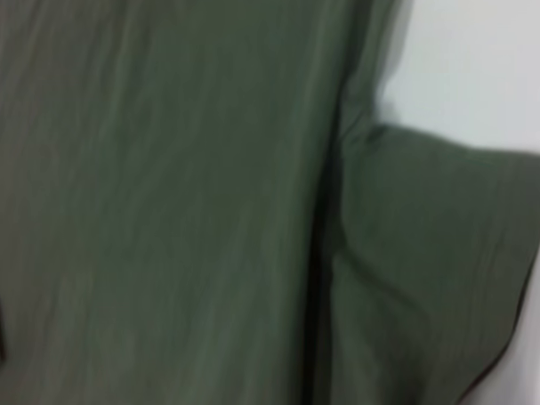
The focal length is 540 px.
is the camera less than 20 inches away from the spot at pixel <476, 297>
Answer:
Yes.
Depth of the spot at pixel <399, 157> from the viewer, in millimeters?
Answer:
250
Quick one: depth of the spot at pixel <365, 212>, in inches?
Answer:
9.9
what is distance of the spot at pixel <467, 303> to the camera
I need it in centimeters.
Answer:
21.2
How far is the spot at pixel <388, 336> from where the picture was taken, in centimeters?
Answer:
22.5
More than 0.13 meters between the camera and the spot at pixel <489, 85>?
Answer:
Yes.
